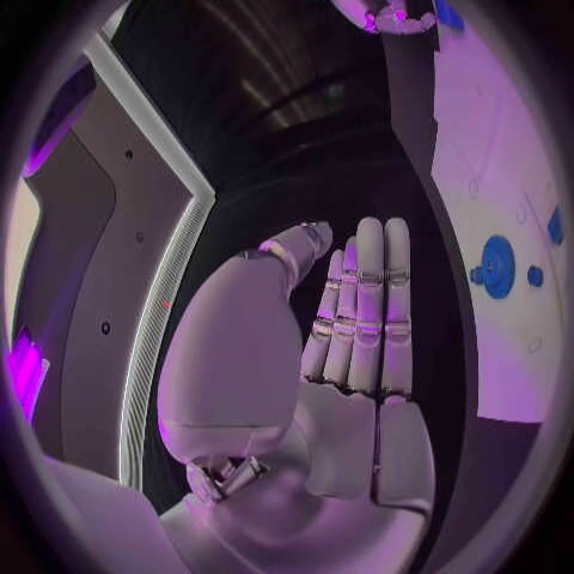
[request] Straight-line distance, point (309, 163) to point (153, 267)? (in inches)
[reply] It's about 57.4in.
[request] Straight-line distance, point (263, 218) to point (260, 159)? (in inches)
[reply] It's about 23.5in.
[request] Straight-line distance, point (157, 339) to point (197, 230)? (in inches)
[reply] It's about 36.3in.
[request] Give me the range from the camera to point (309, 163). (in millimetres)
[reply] Maybe 1000mm.
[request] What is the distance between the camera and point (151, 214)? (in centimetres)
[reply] Approximately 107.5cm.
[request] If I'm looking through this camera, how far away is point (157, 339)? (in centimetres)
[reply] I'd say 110.8cm.
